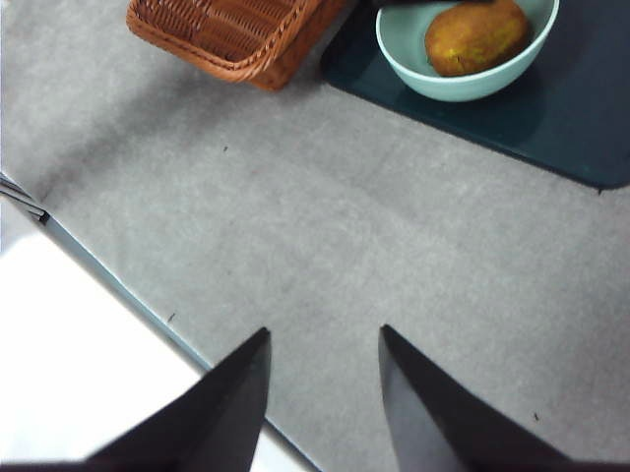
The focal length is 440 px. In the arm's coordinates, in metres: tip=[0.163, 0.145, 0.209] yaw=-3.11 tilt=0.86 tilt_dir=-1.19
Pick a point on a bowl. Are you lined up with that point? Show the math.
Bowl: pixel (414, 61)
Where the gripper would land, going straight down: (430, 396)
Gap right in the picture ≈ 0.015 m (measured parallel to the ground, though from here the point appears left of the landing spot)
Gap up in the picture ≈ 0.245 m
Picture right, in the arm's axes = (cos(yaw), sin(yaw)) = (cos(-3.11), sin(-3.11)) = (-1.000, -0.032)
Picture up, in the arm's axes = (-sin(yaw), cos(yaw)) = (0.032, -1.000)
Move = gap right × picture right + gap up × picture up = 0.015 × (-1.000, -0.032) + 0.245 × (0.032, -1.000) = (-0.007, -0.245) m
Target = tip + move = (0.163, 0.145) + (-0.007, -0.245) = (0.156, -0.100) m
Length of the move = √((-0.007)² + (-0.245)²) = 0.245 m
Lined up (within 0.02 m)? 0.245 ≥ 0.02, so no
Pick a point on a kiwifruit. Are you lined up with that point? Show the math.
Kiwifruit: pixel (476, 38)
Where the gripper would land, going straight down: (430, 396)
Gap right in the picture ≈ 0.060 m
Gap up in the picture ≈ 0.225 m
Picture right, in the arm's axes = (cos(yaw), sin(yaw)) = (cos(-3.11), sin(-3.11)) = (-1.000, -0.032)
Picture up, in the arm's axes = (-sin(yaw), cos(yaw)) = (0.032, -1.000)
Move = gap right × picture right + gap up × picture up = 0.060 × (-1.000, -0.032) + 0.225 × (0.032, -1.000) = (-0.053, -0.227) m
Target = tip + move = (0.163, 0.145) + (-0.053, -0.227) = (0.110, -0.082) m
Length of the move = √((-0.053)² + (-0.227)²) = 0.233 m
Lined up (within 0.02 m)? 0.233 ≥ 0.02, so no
